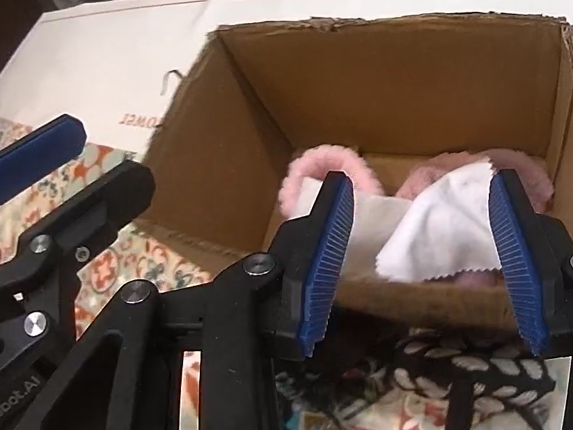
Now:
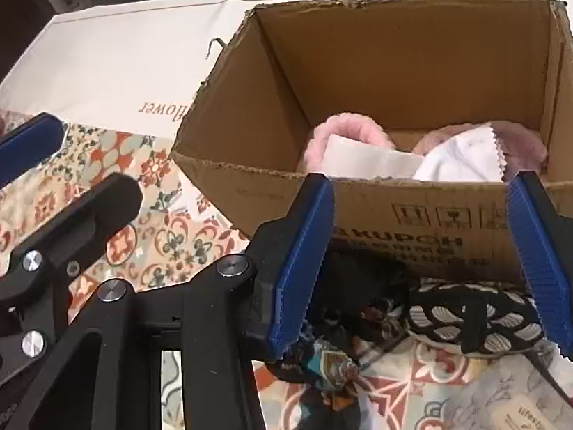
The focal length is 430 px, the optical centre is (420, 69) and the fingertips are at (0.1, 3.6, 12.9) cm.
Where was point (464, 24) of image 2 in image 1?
[457, 49]
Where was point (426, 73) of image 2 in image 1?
[416, 100]
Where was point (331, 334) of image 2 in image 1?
[311, 387]
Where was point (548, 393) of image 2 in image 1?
out of view
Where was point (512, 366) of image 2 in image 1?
[504, 425]
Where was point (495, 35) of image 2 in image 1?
[494, 61]
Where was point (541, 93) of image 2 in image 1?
[547, 124]
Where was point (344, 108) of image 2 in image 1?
[325, 138]
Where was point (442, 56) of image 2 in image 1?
[433, 82]
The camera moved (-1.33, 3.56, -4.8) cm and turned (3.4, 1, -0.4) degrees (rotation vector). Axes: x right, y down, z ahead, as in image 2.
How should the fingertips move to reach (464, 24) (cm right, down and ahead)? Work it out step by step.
Match in image 1: (457, 49)
Lens distortion: small
With the camera's turn undone = (457, 49) rotated by (-3.4, -1, 0.4) degrees = (449, 75)
Parallax in y = 75 − 24 = 51 px
Pixels from centre = 75 − 69 = 6 px
Depth = (focal length × move down − pixels from centre × move ahead) / parallax = (430 × 3.56 − 6 × (-4.8)) / 51 = (1530.8 − (-28.8)) / 51 = 1559.6 / 51 = 30.6 cm
Right of the camera = (x − centre x) × depth / focal length = (464 − 420) × 30.6 / 430 = 3.1 cm
Down from the camera = (y − centre y) × depth / focal length = (24 − 69) × 30.6 / 430 = -3.2 cm
From the fingertips = (right, down, depth) − fingertips = (3.1, -3.2, 30.6) − (0.1, 3.6, 12.9) = (3.0, -6.8, 17.7) cm
Between the fingers? no
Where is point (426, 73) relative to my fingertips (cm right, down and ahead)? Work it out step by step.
Match in image 1: (416, 100)
Lens distortion: small
With the camera's turn undone = (416, 100) rotated by (-3.4, -1, 0.4) degrees = (408, 126)
Parallax in y = 126 − 73 = 53 px
Pixels from centre = 126 − 69 = 57 px
Depth = (focal length × move down − pixels from centre × move ahead) / parallax = (430 × 3.56 − 57 × (-4.8)) / 53 = (1530.8 − (-273.6)) / 53 = 1804.4 / 53 = 34.0 cm
Right of the camera = (x − centre x) × depth / focal length = (426 − 420) × 34.0 / 430 = 0.5 cm
Down from the camera = (y − centre y) × depth / focal length = (73 − 69) × 34.0 / 430 = 0.3 cm
From the fingertips = (right, down, depth) − fingertips = (0.5, 0.3, 34.0) − (0.1, 3.6, 12.9) = (0.4, -3.3, 21.1) cm
Between the fingers? no
